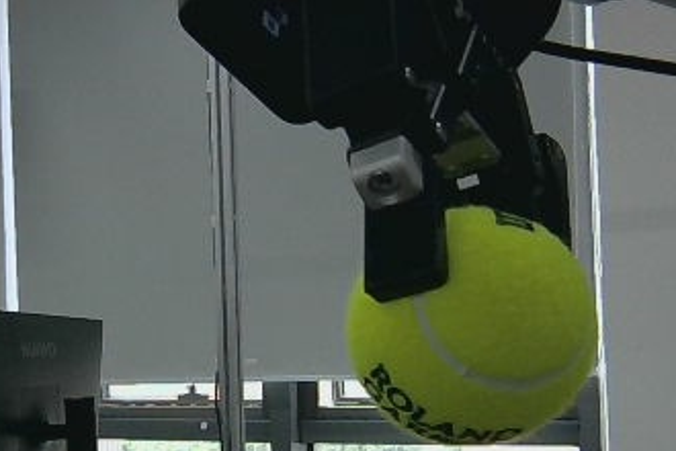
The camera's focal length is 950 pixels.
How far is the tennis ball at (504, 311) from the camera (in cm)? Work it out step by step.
Physical span ~ 6.5 cm
Endpoints: (381, 407), (574, 258)
Apparent span = sqrt((574 - 381)**2 + (407 - 258)**2) = 244 px
Depth = focal length * physical span / apparent span = 950 * 6.5 / 244 = 25.3 cm
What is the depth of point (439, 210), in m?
0.253
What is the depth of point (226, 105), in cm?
146.9
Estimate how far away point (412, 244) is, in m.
0.249
